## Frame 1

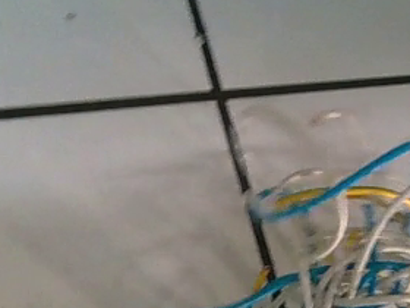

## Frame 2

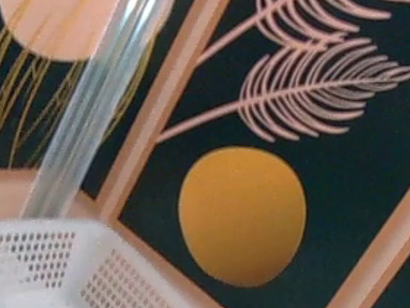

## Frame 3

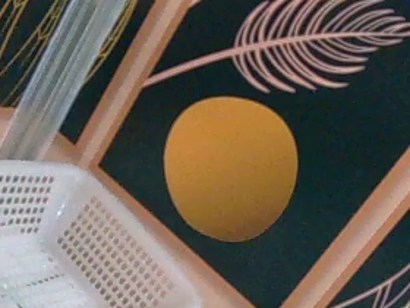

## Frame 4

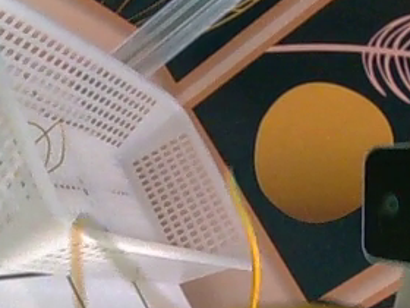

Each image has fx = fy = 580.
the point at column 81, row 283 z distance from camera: 0.546 meters.
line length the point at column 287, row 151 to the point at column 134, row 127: 0.199 meters.
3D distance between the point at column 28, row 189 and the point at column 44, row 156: 0.210 meters.
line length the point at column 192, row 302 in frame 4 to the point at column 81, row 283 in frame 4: 0.219 meters.
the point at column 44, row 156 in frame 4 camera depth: 0.629 meters.
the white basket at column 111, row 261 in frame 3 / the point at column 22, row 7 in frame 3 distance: 0.309 meters.
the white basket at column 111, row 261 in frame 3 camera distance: 0.718 meters.
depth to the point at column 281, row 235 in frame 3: 0.681 meters.
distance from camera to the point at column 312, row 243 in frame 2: 0.679 meters.
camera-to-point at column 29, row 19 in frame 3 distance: 0.717 meters.
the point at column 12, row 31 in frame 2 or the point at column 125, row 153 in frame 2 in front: The point at column 12, row 31 in frame 2.
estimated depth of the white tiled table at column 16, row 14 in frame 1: 0.187 meters.
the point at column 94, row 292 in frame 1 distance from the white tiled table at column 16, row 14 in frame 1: 0.089 meters.
